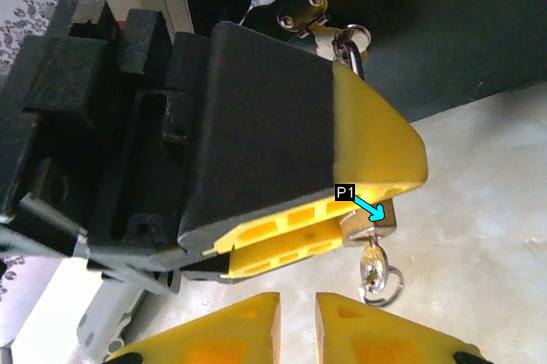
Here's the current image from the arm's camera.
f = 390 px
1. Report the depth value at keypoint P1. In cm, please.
around 11.1 cm
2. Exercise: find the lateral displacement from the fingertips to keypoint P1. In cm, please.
right: 2.4 cm
